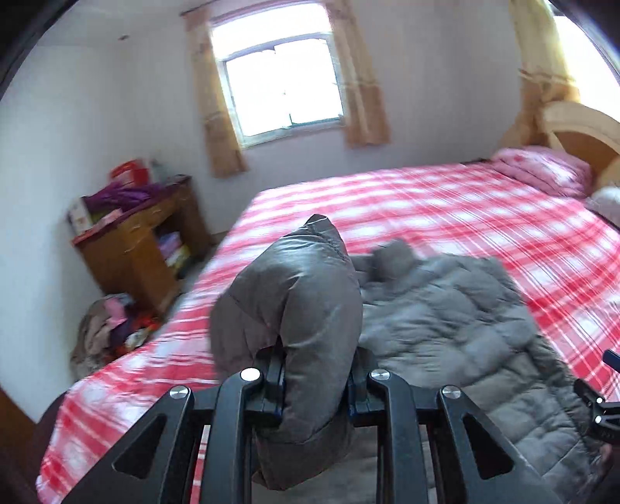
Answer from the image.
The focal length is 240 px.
Operator: In terms of distance to the camera, which is greater: the point at (378, 265) or the point at (223, 104)?
Robot: the point at (223, 104)
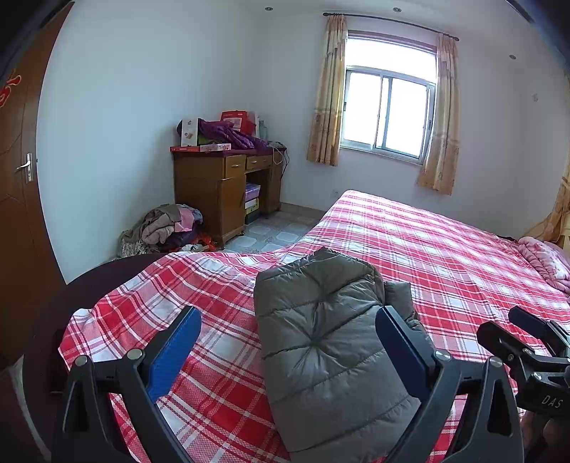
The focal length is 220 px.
Operator: In terms of distance to the camera, which is greater: the point at (429, 201) or the point at (310, 349)?
Robot: the point at (429, 201)
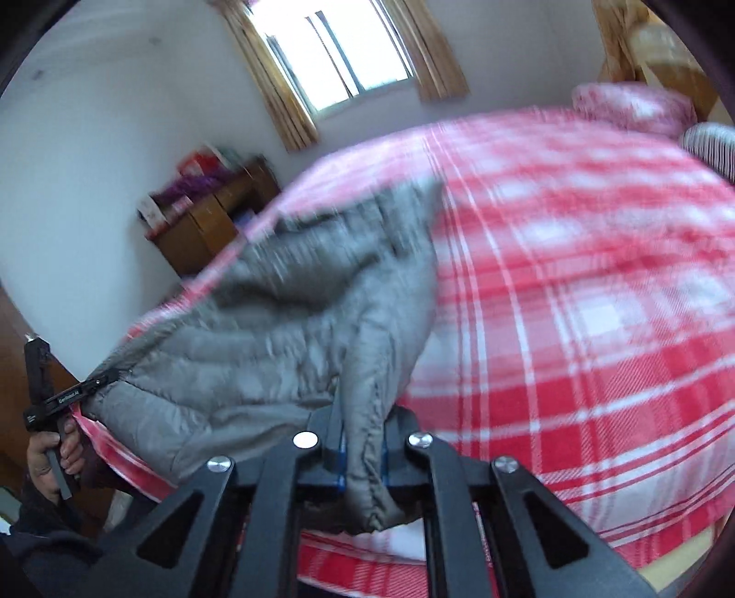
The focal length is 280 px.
Operator: In terms of distance to the camera, which is greater: the point at (375, 153) or the point at (154, 196)?
Robot: the point at (154, 196)
